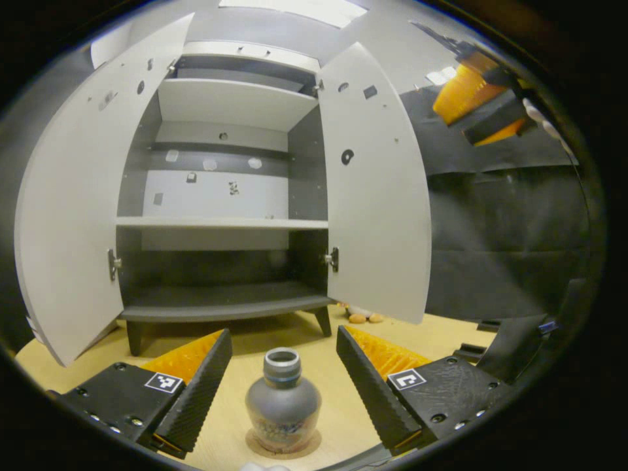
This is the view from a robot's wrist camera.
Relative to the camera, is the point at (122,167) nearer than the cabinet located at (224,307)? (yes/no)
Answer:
yes
